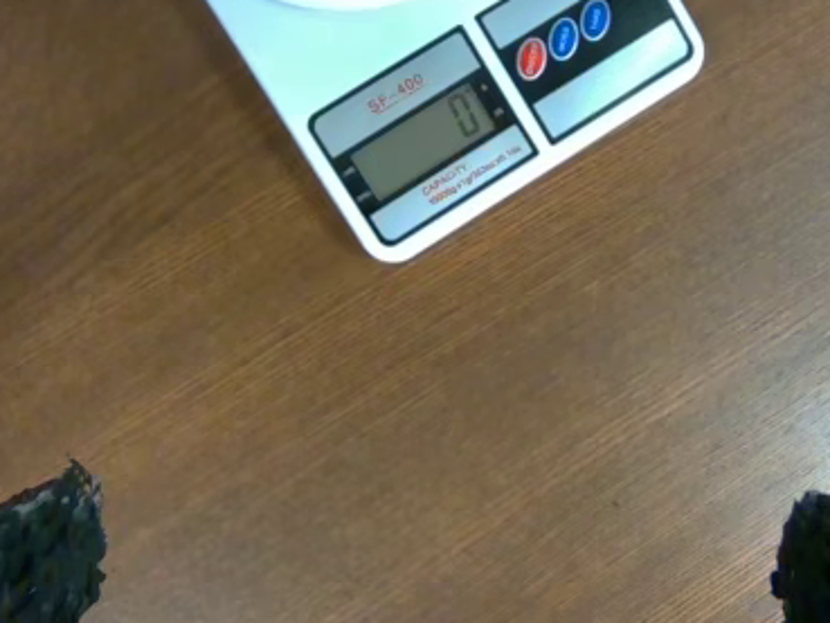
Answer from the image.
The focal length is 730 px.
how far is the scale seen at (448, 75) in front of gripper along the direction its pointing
~0.20 metres.
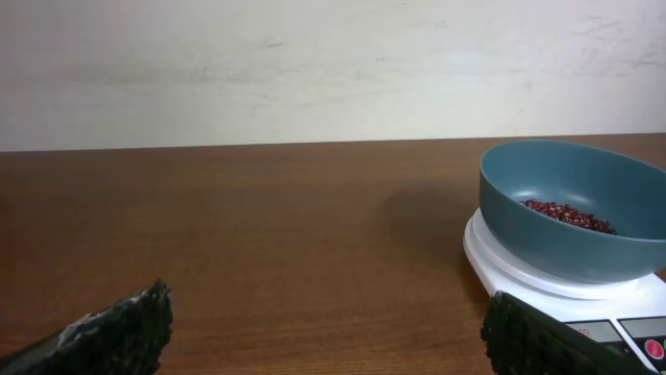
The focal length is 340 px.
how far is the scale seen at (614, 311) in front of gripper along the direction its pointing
~0.13 metres.
